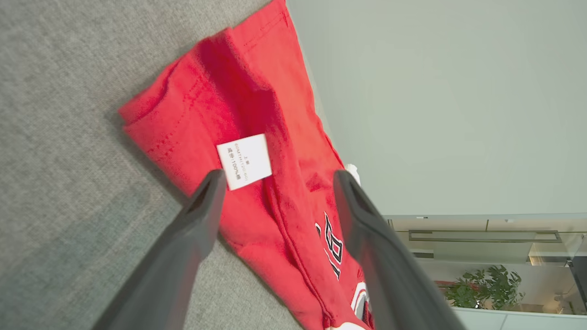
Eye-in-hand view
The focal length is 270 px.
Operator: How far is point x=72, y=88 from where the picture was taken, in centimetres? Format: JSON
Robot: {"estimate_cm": 8.6}
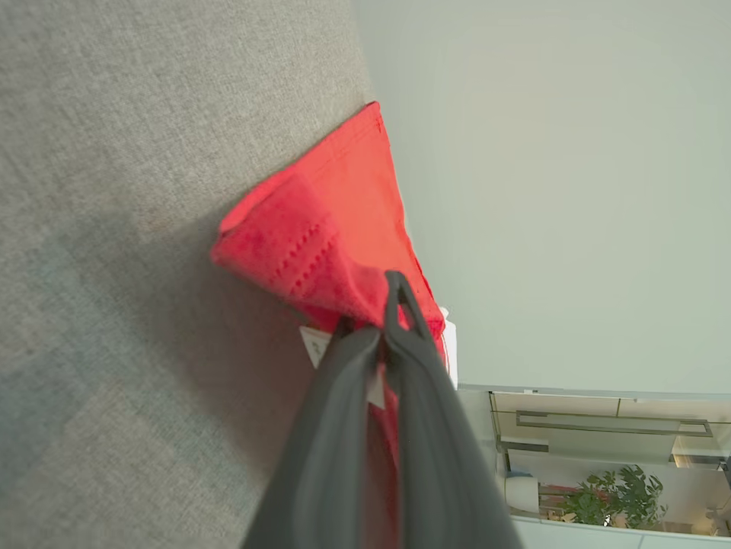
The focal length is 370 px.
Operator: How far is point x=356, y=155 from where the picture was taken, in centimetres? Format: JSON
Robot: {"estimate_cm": 23.5}
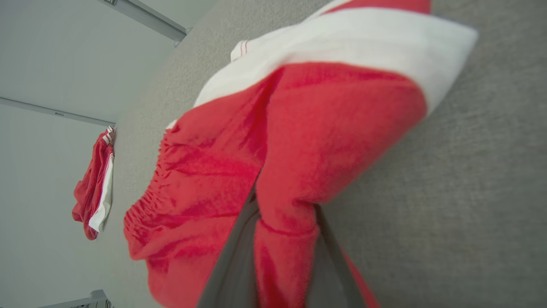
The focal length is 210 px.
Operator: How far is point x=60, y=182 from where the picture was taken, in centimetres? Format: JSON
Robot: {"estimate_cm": 98.9}
